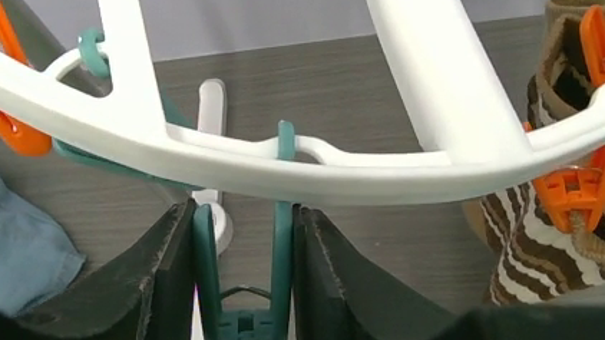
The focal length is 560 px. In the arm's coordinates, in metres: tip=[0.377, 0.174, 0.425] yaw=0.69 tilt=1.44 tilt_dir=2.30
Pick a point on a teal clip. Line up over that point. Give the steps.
Teal clip: at (237, 334)
Spot straight below the gripper: (249, 223)
Error right in the picture ≈ -0.001 m
Error up in the picture ≈ -0.030 m
Picture right, in the arm's axes = (cos(yaw), sin(yaw)) = (cos(0.69), sin(0.69)) = (0.771, 0.637)
Picture up, in the arm's axes = (-sin(yaw), cos(yaw)) = (-0.637, 0.771)
Move = error right × picture right + error up × picture up = -0.001 × (0.771, 0.637) + (-0.030) × (-0.637, 0.771) = (0.018, -0.024) m
Goal = tip + move = (0.377, 0.174) + (0.018, -0.024) = (0.395, 0.150) m
Length of the move = √(0.018² + (-0.024)²) = 0.030 m
Already lined up (within 0.02 m)? 0.030 ≥ 0.02, so no
